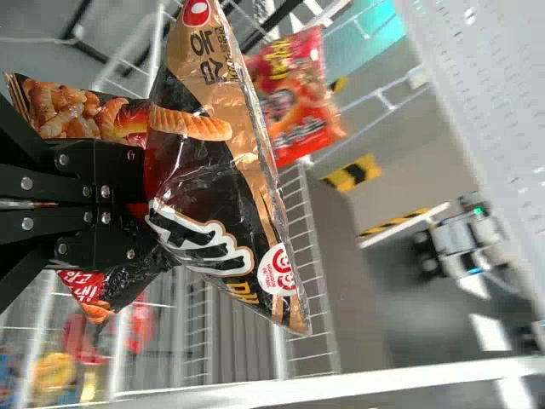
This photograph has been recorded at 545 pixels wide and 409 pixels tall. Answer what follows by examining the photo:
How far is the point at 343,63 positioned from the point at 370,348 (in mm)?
1655

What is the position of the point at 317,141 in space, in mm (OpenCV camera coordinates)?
(69, -104, 569)

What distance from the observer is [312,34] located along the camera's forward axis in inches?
26.25

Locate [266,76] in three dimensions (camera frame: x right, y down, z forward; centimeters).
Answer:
(-1.8, -24.4, 64.7)

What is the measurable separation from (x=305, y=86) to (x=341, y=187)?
50.66 inches

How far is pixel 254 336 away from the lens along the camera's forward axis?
721 mm

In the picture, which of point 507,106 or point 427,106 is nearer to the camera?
point 507,106

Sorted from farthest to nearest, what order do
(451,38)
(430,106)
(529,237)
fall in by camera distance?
(430,106) > (451,38) > (529,237)

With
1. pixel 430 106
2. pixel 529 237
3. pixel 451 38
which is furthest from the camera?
pixel 430 106

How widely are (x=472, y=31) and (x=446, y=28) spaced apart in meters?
0.039

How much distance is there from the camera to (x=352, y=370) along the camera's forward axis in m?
0.950

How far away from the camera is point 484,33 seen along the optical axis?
1.490ft

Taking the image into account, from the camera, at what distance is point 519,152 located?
0.379m

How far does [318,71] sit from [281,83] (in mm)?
67

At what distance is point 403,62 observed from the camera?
1.756m

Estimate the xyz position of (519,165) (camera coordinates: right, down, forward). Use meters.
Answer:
(0.274, -0.042, 0.374)

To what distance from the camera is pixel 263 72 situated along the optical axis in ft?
2.135

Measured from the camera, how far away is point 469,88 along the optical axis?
0.441 m

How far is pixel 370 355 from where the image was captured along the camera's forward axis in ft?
3.456

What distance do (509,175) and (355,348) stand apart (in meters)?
0.792

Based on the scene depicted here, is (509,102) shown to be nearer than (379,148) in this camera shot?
Yes

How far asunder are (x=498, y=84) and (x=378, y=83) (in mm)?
1519

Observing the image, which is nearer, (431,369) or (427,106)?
(431,369)
